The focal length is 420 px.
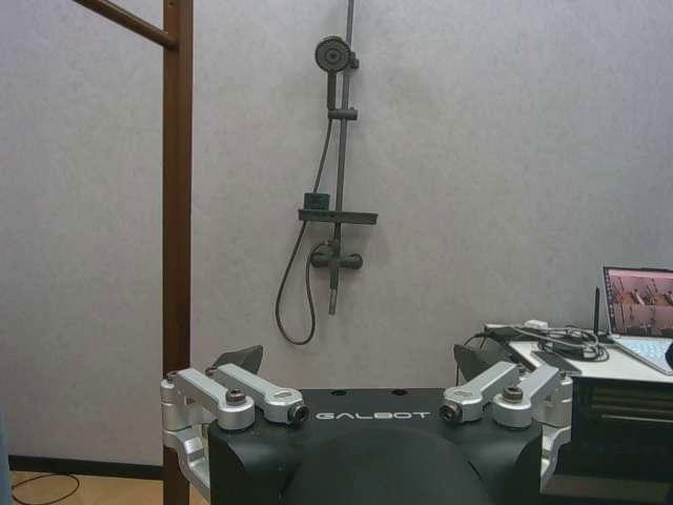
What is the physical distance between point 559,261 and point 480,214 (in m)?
0.36

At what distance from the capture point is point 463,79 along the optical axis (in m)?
1.52

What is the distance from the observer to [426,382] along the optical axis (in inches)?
64.31

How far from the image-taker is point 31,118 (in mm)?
1591

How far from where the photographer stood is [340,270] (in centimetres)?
160.6

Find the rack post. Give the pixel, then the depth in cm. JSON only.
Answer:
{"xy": [178, 221], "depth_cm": 77.5}

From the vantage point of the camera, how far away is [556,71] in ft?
4.92

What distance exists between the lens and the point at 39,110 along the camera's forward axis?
158.7 cm

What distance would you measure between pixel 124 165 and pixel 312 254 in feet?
2.65

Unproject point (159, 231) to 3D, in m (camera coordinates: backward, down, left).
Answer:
(-1.548, -0.098, 0.664)

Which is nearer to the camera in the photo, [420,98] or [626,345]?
[626,345]

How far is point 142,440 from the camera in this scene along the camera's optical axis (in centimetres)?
170.0

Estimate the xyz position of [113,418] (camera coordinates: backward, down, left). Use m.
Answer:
(-1.696, 0.659, 0.922)

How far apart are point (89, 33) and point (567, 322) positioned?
2.12m

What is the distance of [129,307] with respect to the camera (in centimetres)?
164.7

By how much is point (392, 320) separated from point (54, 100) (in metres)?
1.56

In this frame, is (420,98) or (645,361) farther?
(420,98)
